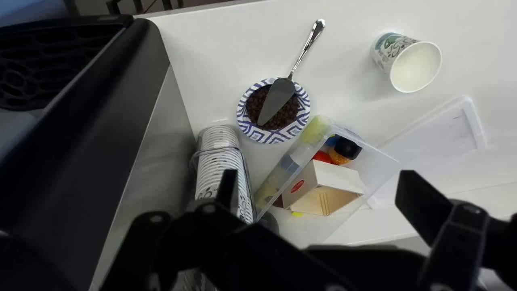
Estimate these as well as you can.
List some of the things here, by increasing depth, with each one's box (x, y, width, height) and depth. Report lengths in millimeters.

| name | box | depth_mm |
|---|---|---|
| stack of paper cups | [195, 126, 58, 97] | 532 |
| white paper cup | [370, 33, 71, 60] | 537 |
| metal wire cup holder | [189, 131, 67, 92] | 590 |
| patterned paper bowl | [237, 78, 74, 66] | 646 |
| white cardboard box | [282, 160, 82, 56] | 753 |
| clear plastic bin | [254, 116, 146, 131] | 755 |

